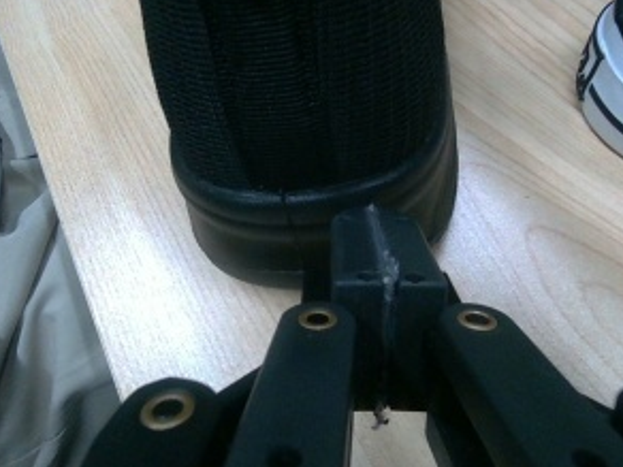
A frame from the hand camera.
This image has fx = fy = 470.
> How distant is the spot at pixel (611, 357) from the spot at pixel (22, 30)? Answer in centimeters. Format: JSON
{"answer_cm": 27.6}
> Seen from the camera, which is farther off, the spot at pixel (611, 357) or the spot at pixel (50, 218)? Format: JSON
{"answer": "spot at pixel (50, 218)"}
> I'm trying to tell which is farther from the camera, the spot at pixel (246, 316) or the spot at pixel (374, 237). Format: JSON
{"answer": "spot at pixel (246, 316)"}
